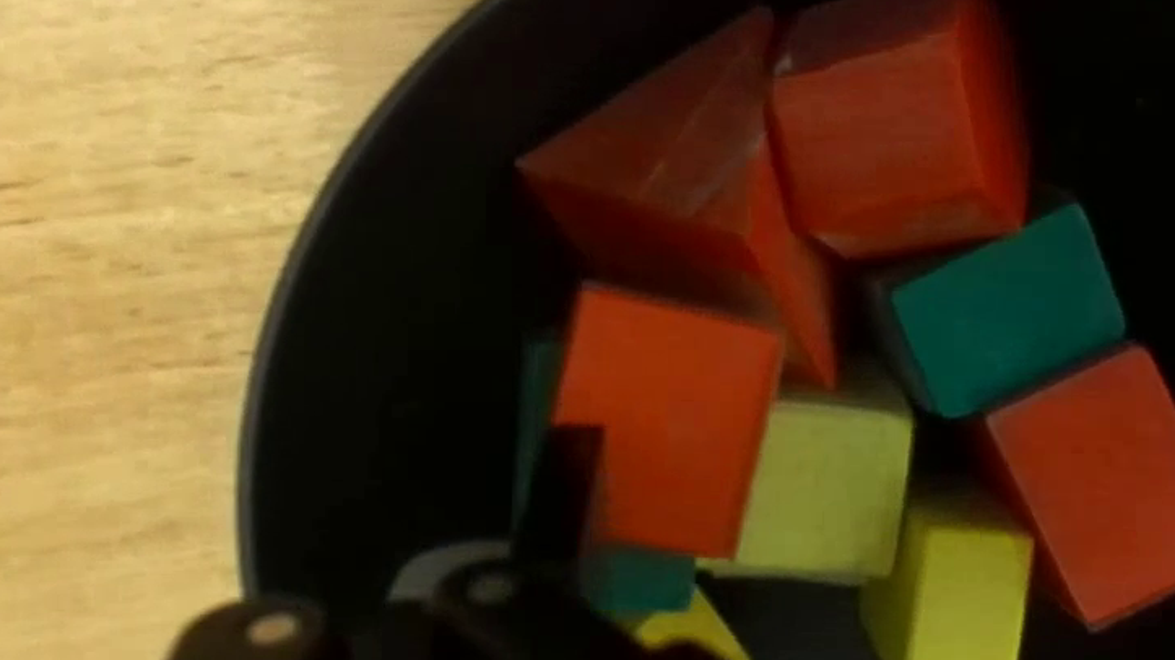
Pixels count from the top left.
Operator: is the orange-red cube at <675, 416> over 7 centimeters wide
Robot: no
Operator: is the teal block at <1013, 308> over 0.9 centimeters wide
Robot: yes
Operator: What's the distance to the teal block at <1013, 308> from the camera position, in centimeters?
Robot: 17.8 centimeters from the camera.
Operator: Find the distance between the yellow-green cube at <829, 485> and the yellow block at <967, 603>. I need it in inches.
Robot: They're about 1.1 inches apart.
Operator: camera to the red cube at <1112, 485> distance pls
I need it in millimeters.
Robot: It's 179 millimeters away.
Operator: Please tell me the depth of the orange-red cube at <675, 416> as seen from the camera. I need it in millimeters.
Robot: I'd say 160 millimeters.
